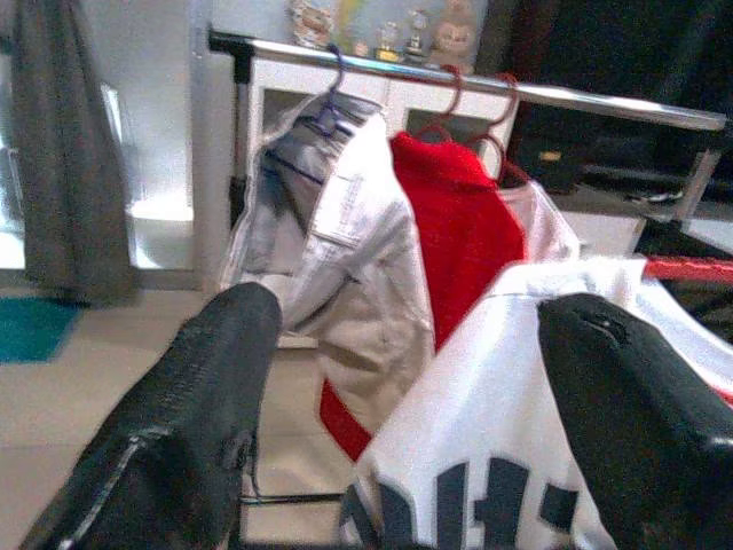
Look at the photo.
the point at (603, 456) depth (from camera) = 3.1 in
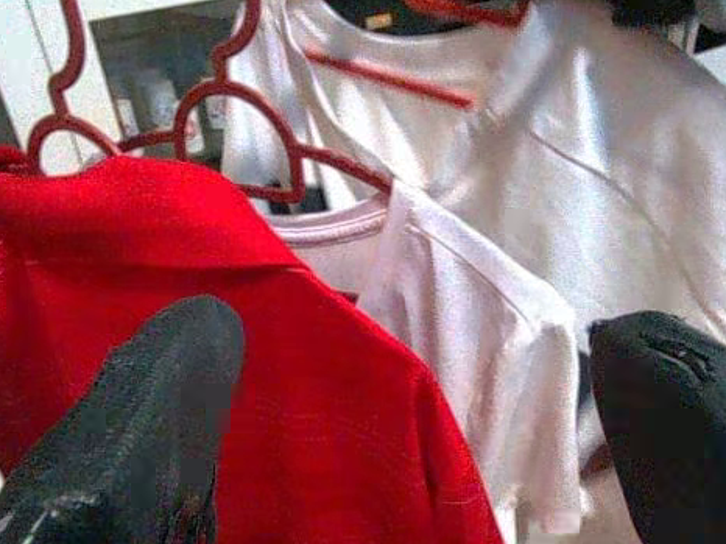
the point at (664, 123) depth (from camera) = 11.3 in
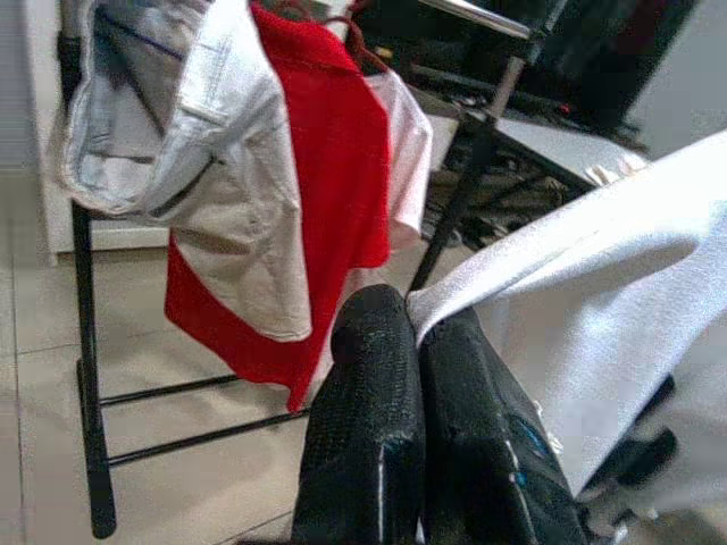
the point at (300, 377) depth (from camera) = 32.8 in
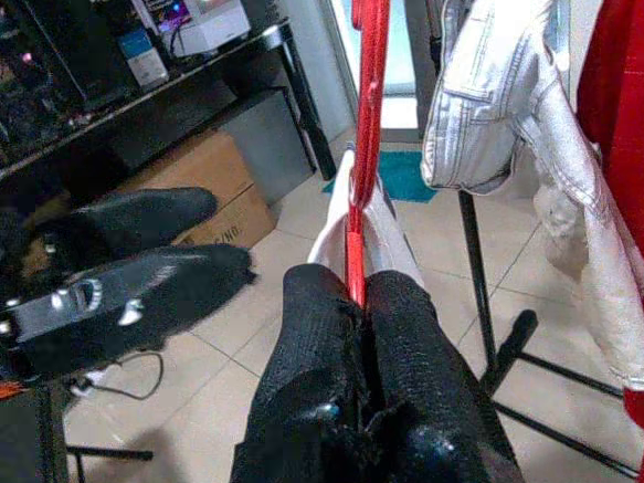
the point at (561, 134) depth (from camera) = 15.3 in
